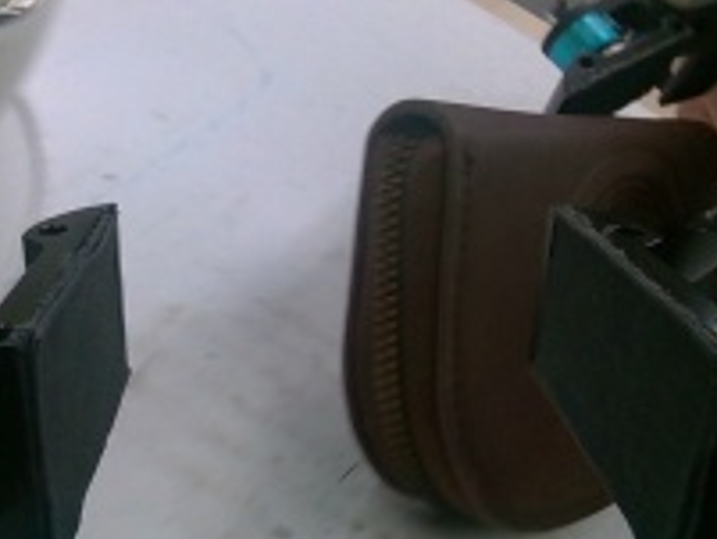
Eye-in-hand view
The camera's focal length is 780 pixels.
Q1. Need depth of point 429,333 from the camera. [metres]
A1. 0.141 m

Q2. Looking at this photo, would you say point 130,169 is nearer to the camera than point 33,187? (yes/no)
A2. No

Q3. For this image, determine the depth of point 294,490. [metres]
A3. 0.162 m

Q4. Figure out the depth difference between point 576,48 and the closer point 383,180
[metres]
A4. 0.053 m

Q5. Checking: how far is point 197,373 from my camera right now (metres)?
A5. 0.171 m

Q6. Can you estimate how far point 197,373 is from point 33,187 (metres)?
A6. 0.057 m

